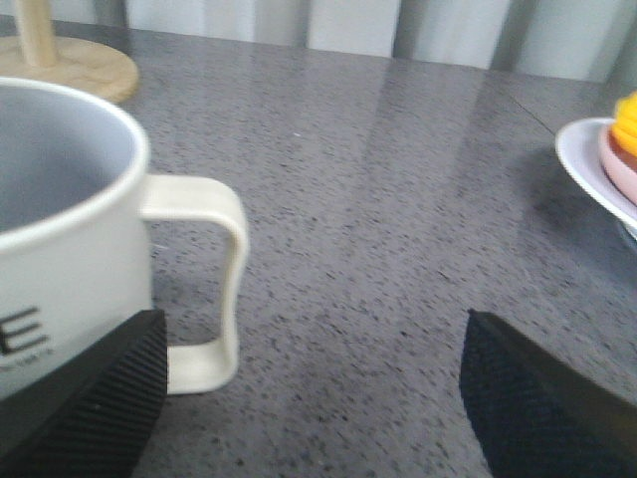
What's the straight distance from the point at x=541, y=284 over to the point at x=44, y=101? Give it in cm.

23.6 centimetres

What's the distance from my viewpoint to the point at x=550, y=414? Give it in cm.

7.5 centimetres

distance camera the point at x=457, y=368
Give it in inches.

4.4 inches

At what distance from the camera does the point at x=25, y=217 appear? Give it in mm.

164 millimetres

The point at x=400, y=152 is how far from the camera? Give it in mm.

358 millimetres

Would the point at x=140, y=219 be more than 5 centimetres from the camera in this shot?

Yes

